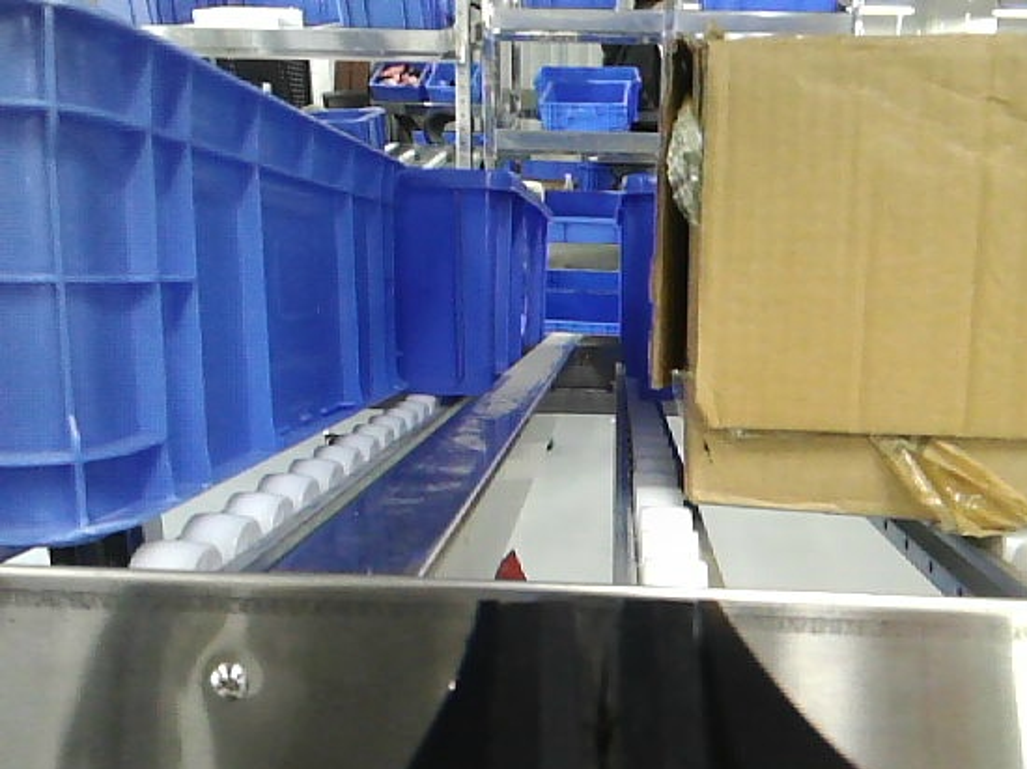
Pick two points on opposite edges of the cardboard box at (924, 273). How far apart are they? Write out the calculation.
Actual size ≈ 18.8 cm
Opposite edges: (924, 38), (924, 516)
Size in pixels = 516 - 38 = 478 px
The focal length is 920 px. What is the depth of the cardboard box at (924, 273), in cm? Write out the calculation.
Distance = focal length * actual size / size in pixels = 920 * 18.8 / 478 = 36.2 cm
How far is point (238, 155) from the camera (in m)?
0.376
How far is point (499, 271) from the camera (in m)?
0.732
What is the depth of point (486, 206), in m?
0.689
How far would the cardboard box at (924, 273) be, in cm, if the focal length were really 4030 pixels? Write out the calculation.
Distance = focal length * actual size / size in pixels = 4030 * 18.8 / 478 = 158.5 cm
